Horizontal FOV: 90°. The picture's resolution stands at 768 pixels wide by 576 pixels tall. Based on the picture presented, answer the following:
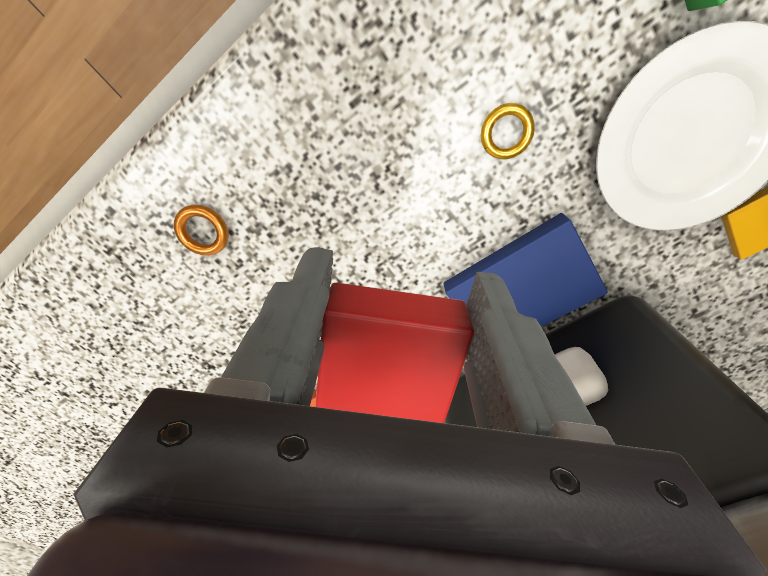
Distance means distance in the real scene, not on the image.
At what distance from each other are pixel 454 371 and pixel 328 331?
50 mm

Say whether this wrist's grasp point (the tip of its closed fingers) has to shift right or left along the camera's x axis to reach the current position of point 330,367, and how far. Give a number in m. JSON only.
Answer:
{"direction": "left", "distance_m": 0.027}

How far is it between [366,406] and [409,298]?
48 mm

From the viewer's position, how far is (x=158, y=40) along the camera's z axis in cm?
112.7

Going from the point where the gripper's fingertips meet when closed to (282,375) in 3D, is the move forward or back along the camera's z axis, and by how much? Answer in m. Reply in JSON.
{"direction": "back", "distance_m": 0.068}

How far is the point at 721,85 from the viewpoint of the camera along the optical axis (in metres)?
0.320

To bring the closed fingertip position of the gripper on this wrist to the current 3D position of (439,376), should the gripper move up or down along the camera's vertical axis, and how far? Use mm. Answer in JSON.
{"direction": "down", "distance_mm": 33}

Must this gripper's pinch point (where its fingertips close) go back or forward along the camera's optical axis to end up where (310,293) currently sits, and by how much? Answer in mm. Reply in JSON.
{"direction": "back", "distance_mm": 38}

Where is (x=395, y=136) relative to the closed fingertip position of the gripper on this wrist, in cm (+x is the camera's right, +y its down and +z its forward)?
(0.4, -14.1, 19.8)

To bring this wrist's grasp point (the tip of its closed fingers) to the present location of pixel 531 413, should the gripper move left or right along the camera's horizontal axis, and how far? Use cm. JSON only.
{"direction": "right", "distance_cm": 2.7}

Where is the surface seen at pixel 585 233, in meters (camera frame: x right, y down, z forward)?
(0.208, -0.056, 0.394)

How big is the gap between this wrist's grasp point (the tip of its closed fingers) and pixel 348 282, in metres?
0.280

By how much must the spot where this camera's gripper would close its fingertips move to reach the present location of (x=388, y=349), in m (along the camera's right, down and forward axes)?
(-0.005, 0.022, -0.013)

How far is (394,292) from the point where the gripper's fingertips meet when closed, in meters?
0.004

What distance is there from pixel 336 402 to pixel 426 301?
0.055 meters

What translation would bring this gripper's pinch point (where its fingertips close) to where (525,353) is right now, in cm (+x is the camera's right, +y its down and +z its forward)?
(3.3, 1.7, -4.9)

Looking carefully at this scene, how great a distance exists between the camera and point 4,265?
51.0cm

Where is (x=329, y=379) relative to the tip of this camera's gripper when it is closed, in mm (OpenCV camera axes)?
(-28, 35, -5)

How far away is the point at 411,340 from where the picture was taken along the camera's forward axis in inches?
5.44

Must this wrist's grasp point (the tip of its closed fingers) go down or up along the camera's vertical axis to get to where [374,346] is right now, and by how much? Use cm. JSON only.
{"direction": "down", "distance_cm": 2.0}
